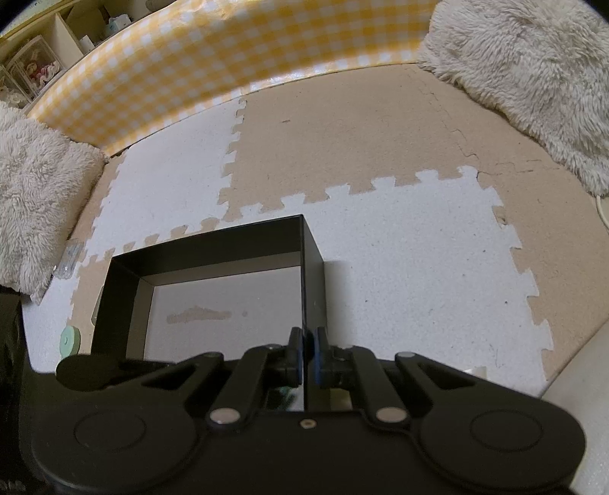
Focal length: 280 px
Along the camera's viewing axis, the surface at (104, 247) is 35 cm out.
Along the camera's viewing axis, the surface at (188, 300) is 26 cm out.
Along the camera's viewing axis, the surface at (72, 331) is 28 cm out.
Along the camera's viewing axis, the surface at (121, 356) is 21 cm out.
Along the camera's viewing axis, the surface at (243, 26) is 30 cm out.
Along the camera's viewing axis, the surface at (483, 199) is 23 cm out.
